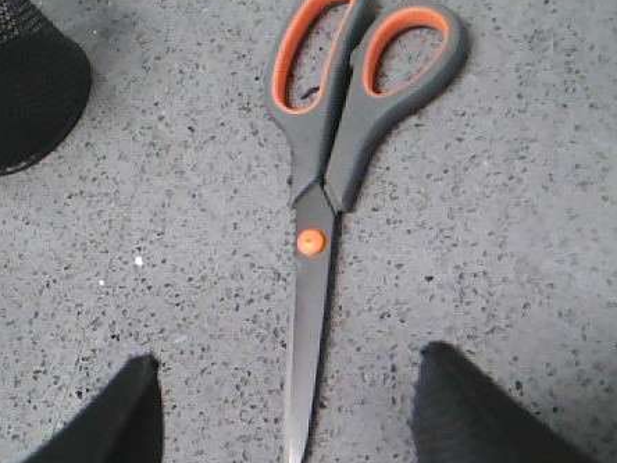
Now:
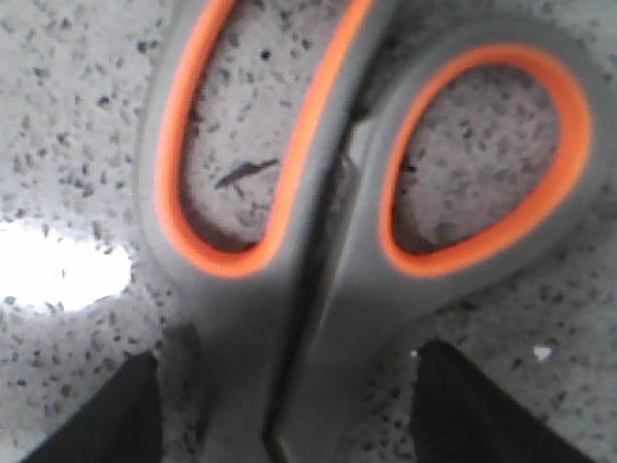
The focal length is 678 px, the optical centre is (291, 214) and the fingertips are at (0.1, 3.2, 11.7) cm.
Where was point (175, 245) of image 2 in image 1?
[279, 105]
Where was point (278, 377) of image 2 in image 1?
[325, 155]
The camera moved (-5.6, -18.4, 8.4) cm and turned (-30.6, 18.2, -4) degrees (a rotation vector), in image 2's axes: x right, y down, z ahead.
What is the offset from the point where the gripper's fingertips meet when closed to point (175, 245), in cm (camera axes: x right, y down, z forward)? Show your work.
Same point in image 1: (279, 105)
Lens distortion: small
With the camera's turn undone = (279, 105) rotated by (30.6, -18.2, 4) degrees = (38, -389)
Parallax in y = -389 - 245 = -634 px
Pixels from centre = -389 - 214 = -603 px
Depth = (focal length * move down - pixels from centre * move ahead) / parallax = (678 * (-18.4) - (-603) * 8.4) / (-634) = (-12475.2 - (-5065.2)) / (-634) = -7410 / (-634) = 11.7 cm
Right of the camera = (x - centre x) * depth / focal length = (175 - 291) * 11.7 / 678 = -2.0 cm
Down from the camera = (y - centre y) * depth / focal length = (245 - 214) * 11.7 / 678 = 0.5 cm
Offset = (right, down, depth) - fingertips = (-2.0, 0.5, 11.7) - (0.1, 3.2, 11.7) = (-2.1, -2.7, 0.0) cm
Would closing now pinch that exact spot? no
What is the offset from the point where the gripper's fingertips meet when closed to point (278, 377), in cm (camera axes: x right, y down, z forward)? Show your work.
Same point in image 1: (325, 155)
Lens distortion: small
With the camera's turn undone = (325, 155) rotated by (30.6, -18.2, 4) degrees = (102, -292)
Parallax in y = -292 - 377 = -669 px
Pixels from centre = -292 - 214 = -506 px
Depth = (focal length * move down - pixels from centre * move ahead) / parallax = (678 * (-18.4) - (-506) * 8.4) / (-669) = (-12475.2 - (-4250.4)) / (-669) = -8224.8 / (-669) = 12.3 cm
Right of the camera = (x - centre x) * depth / focal length = (278 - 291) * 12.3 / 678 = -0.2 cm
Down from the camera = (y - centre y) * depth / focal length = (377 - 214) * 12.3 / 678 = 3.0 cm
Offset = (right, down, depth) - fingertips = (-0.2, 3.0, 12.3) - (0.1, 3.2, 11.7) = (-0.3, -0.2, 0.6) cm
Would closing now pinch that exact spot? maybe
